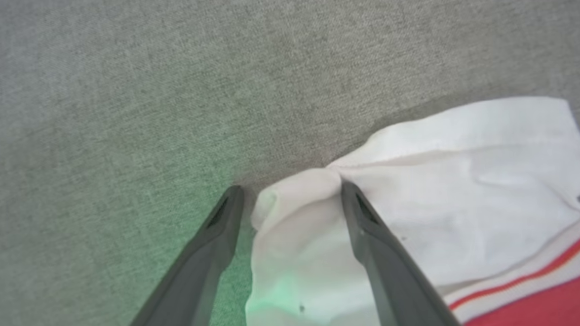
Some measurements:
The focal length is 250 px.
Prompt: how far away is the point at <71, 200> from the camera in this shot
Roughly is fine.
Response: The camera is 10 cm from the point at <71, 200>.

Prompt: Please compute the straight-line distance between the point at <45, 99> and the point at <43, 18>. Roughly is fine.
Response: The distance is about 3 cm.

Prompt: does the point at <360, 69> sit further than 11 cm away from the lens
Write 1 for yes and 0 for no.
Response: 0

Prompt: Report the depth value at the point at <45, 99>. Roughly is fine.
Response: The point at <45, 99> sits about 9 cm away.

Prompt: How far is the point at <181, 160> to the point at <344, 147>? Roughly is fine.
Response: The distance is about 6 cm.

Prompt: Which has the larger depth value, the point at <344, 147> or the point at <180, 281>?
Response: The farther one is the point at <344, 147>.

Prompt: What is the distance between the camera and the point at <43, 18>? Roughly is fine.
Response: Depth: 9 cm.

